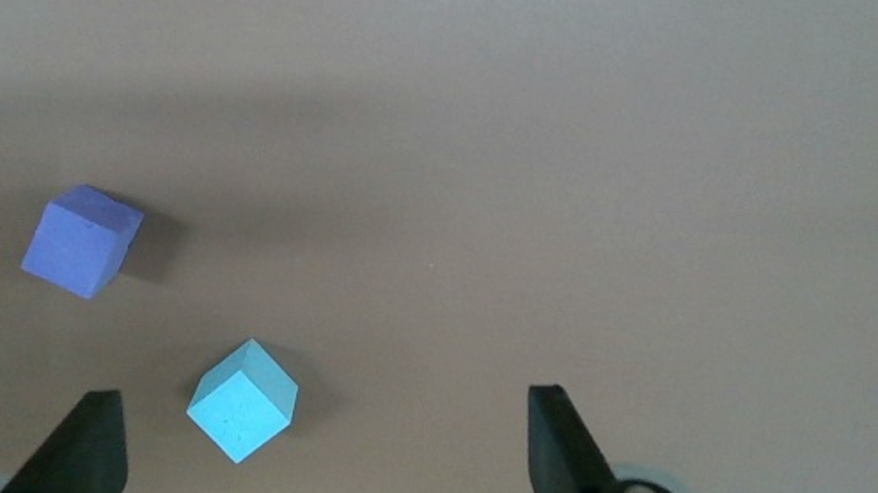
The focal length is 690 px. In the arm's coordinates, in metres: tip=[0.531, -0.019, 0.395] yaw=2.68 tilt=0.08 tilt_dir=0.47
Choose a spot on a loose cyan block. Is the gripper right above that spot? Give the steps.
Loose cyan block: pixel (242, 399)
Where the gripper would land: (379, 130)
Error right in the picture: about -0.110 m
Error up in the picture: about -0.206 m
Picture right, in the arm's axes = (cos(yaw), sin(yaw)) = (cos(2.68), sin(2.68)) = (-0.895, 0.445)
Picture up, in the arm's axes = (-sin(yaw), cos(yaw)) = (-0.445, -0.895)
Move = error right * picture right + error up * picture up = -0.110 * (-0.895, 0.445) + (-0.206) * (-0.445, -0.895) = (0.190, 0.135) m
New position = tip + move = (0.531, -0.019) + (0.190, 0.135) = (0.721, 0.116) m
Length of the move = sqrt(0.190^2 + 0.135^2) = 0.233 m
Lined up (within 0.02 m)? 0.233 >= 0.02, so no
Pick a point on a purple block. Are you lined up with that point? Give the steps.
Purple block: pixel (78, 240)
Where the gripper would land: (379, 130)
Error right in the picture: about -0.226 m
Error up in the picture: about -0.072 m
Picture right, in the arm's axes = (cos(yaw), sin(yaw)) = (cos(2.68), sin(2.68)) = (-0.895, 0.445)
Picture up, in the arm's axes = (-sin(yaw), cos(yaw)) = (-0.445, -0.895)
Move = error right * picture right + error up * picture up = -0.226 * (-0.895, 0.445) + (-0.072) * (-0.445, -0.895) = (0.234, -0.036) m
New position = tip + move = (0.531, -0.019) + (0.234, -0.036) = (0.765, -0.055) m
Length of the move = sqrt(0.234^2 + (-0.036)^2) = 0.237 m
Lined up (within 0.02 m)? 0.237 >= 0.02, so no
